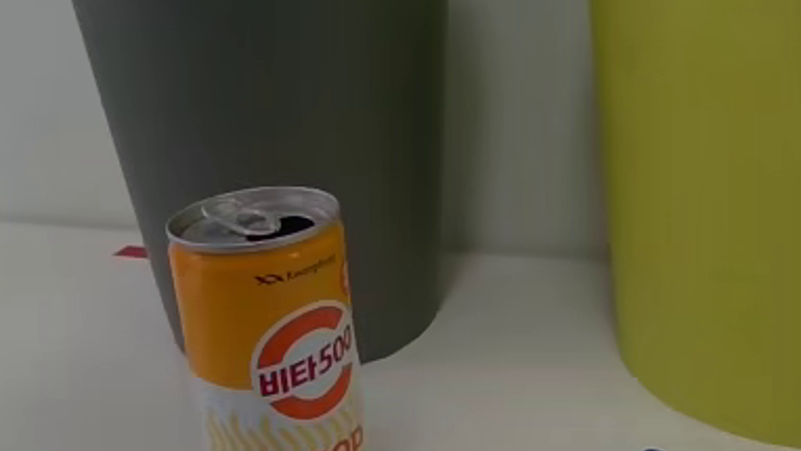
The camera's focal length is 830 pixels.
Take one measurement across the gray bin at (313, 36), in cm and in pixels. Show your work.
True size ≈ 16.4 cm
Edges: (114, 141), (440, 112)
Size in the image = √((440 - 114)² + (141 - 112)²) = 327 px
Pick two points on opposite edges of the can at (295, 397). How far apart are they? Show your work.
True size ≈ 5.0 cm
Edges: (199, 408), (360, 390)
Size in the image = √((360 - 199)² + (408 - 390)²) = 162 px
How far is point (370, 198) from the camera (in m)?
0.398
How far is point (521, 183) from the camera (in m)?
0.528
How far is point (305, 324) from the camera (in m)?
0.233
